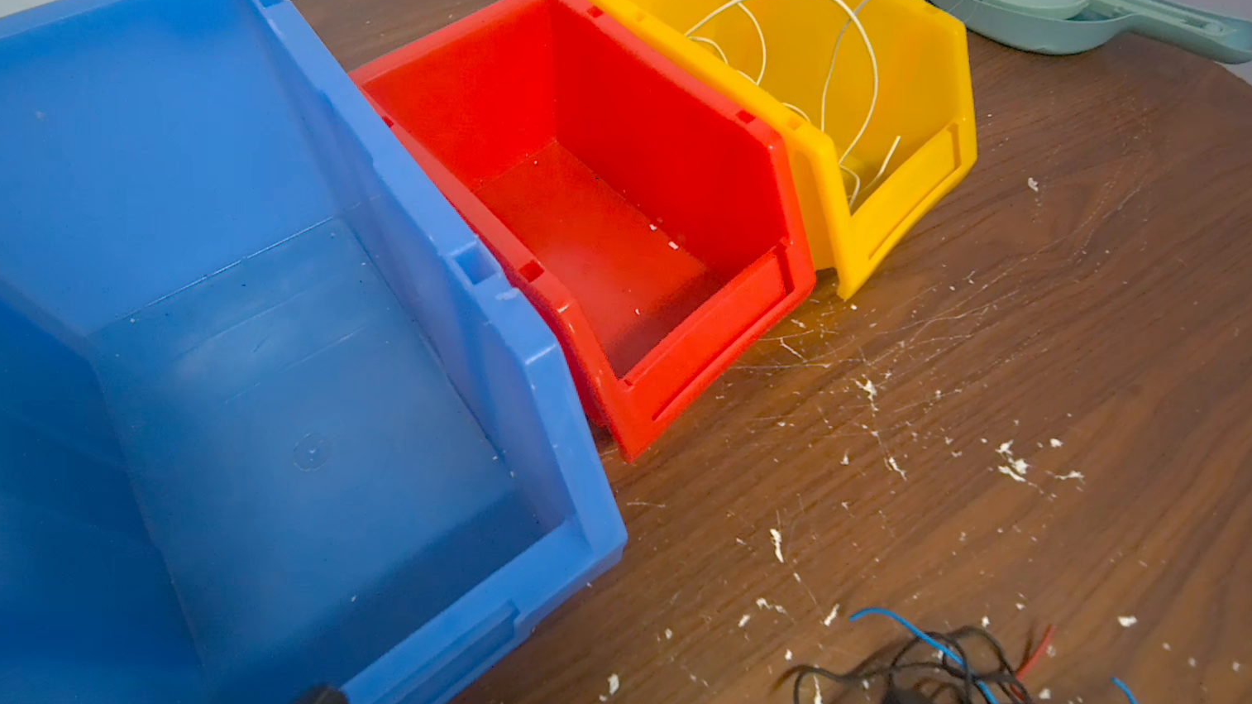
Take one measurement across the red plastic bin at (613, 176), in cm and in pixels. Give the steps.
True size ≈ 18.7 cm
Opposite edges: (494, 5), (740, 354)
Size in the image = √((740 − 494)² + (354 − 5)²) = 427 px
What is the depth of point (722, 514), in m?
0.235
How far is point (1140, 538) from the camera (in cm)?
24.1
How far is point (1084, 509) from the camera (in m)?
0.245
